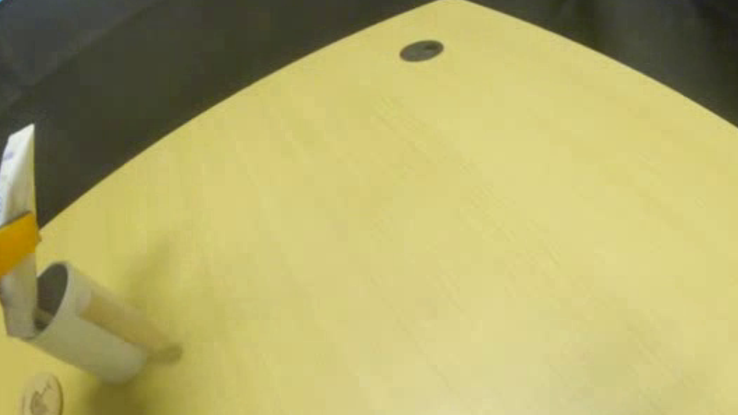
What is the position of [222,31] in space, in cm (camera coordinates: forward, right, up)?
(62.4, -23.1, 31.3)

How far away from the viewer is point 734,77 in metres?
0.440

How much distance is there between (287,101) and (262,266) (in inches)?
11.17

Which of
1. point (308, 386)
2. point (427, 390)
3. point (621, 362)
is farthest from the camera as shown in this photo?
point (308, 386)

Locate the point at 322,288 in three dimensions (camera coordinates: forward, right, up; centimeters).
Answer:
(32.8, -3.6, -6.8)

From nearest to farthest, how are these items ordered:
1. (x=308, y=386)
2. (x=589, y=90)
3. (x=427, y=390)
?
1. (x=427, y=390)
2. (x=308, y=386)
3. (x=589, y=90)

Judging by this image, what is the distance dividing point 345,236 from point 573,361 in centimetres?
20.3

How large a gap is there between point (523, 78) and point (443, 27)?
8.03 inches

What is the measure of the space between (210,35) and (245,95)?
138 mm

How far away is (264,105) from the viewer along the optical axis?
0.571 meters

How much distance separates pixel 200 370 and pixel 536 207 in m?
0.295

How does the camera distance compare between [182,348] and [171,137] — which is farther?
[171,137]

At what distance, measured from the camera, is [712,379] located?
7.17 inches

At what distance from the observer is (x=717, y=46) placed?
1.431 ft

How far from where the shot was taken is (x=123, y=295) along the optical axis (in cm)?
40.8

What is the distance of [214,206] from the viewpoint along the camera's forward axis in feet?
1.482

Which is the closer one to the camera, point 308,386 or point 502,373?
point 502,373

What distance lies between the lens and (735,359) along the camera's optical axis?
18.3 cm

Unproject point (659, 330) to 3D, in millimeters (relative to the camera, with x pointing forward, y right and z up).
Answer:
(216, 172, -80)

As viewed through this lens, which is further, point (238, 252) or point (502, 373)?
point (238, 252)

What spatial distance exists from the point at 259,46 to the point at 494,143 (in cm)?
46.9

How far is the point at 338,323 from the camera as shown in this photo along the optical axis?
301 millimetres

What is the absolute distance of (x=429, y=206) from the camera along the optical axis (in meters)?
0.347
